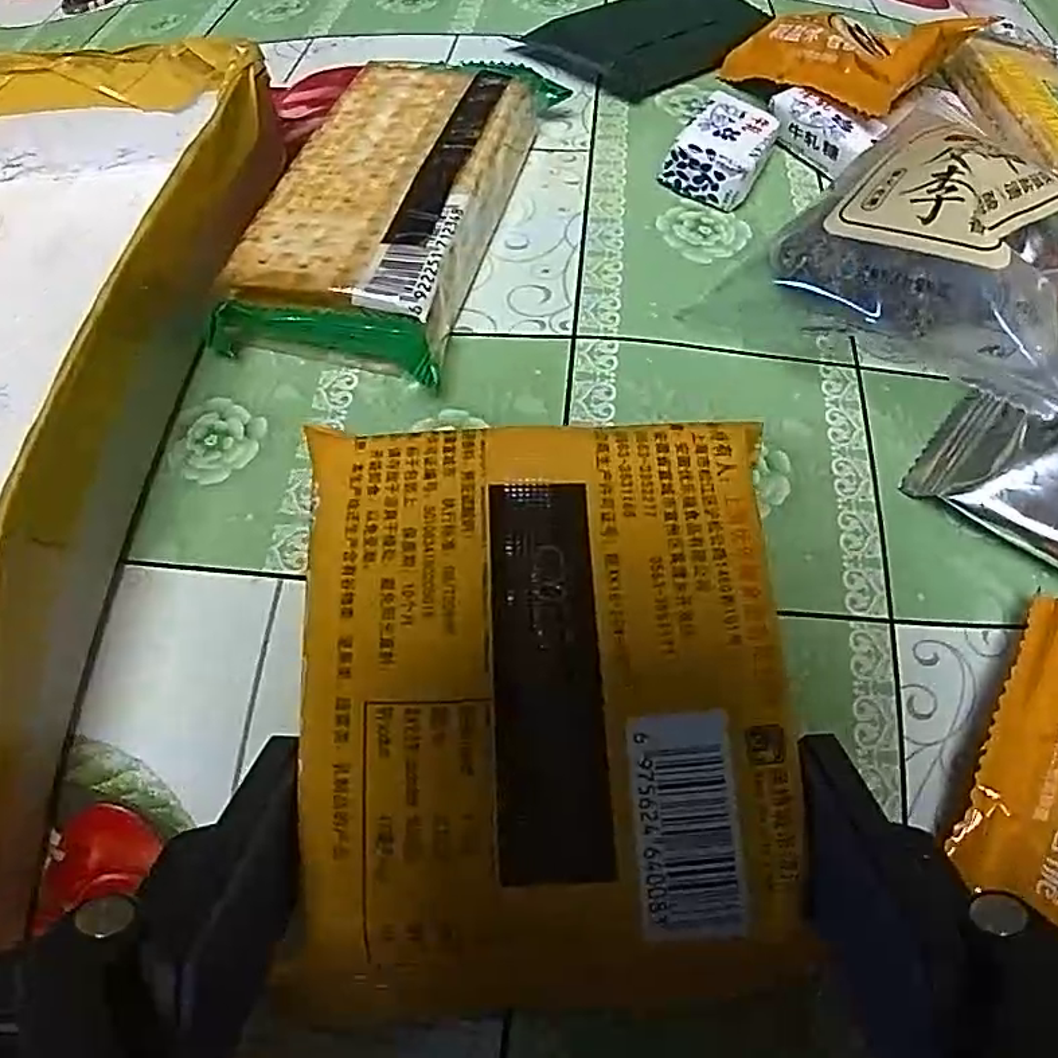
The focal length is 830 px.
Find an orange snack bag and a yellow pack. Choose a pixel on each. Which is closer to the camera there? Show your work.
Orange snack bag: at (827, 54), depth ≈ 19.0 cm
Yellow pack: at (550, 757), depth ≈ 10.3 cm
Depths: 10.3 < 19.0
Closer: yellow pack
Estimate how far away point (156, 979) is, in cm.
6.5
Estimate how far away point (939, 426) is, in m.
0.16
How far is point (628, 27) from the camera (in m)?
0.23
